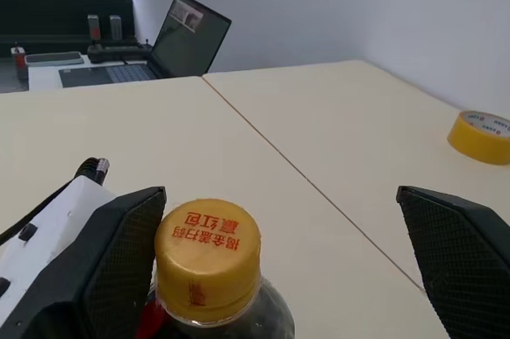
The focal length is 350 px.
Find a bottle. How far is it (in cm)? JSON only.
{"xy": [228, 324], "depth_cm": 9.2}
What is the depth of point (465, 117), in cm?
50.8
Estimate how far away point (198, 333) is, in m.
0.092
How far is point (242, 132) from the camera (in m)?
0.479
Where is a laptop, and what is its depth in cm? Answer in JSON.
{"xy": [193, 31], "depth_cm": 91.7}
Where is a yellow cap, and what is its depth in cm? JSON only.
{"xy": [209, 238], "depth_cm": 8.8}
